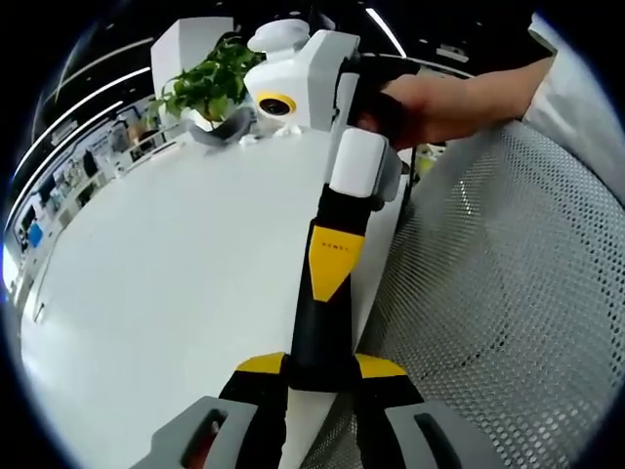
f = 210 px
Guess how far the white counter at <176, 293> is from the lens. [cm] 15.7 cm
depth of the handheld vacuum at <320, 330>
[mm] 108 mm
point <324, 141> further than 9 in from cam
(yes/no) Yes
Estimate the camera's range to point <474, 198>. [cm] 13.2 cm
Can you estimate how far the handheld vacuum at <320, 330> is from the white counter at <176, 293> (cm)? 14.6 cm
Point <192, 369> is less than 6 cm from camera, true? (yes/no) No
